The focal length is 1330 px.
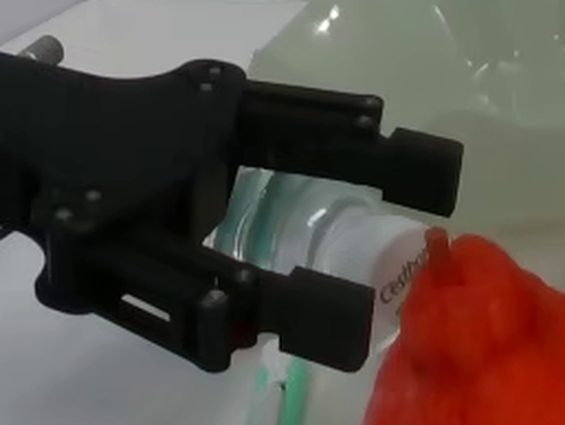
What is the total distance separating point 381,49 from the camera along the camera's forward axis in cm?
57.3

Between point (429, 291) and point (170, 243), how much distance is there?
6.3cm

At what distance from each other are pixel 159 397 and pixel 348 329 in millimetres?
172

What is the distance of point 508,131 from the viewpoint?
0.414 m

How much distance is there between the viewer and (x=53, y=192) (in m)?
0.296

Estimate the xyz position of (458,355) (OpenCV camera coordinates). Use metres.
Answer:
(0.038, 0.031, 0.302)

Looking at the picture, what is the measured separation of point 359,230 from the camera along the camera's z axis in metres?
0.412

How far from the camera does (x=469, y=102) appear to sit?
570 millimetres

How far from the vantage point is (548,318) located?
308 millimetres

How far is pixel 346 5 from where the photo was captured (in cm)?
57.6

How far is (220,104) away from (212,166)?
19mm

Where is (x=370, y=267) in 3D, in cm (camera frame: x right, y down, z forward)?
(2.6, 1.6, 40.1)

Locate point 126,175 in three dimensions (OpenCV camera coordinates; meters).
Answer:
(-0.035, -0.008, 0.301)

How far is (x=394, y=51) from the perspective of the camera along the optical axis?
57.5cm

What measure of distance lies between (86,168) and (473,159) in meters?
0.166

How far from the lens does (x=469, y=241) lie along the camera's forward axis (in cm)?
32.1

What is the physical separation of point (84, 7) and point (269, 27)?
9.25 inches
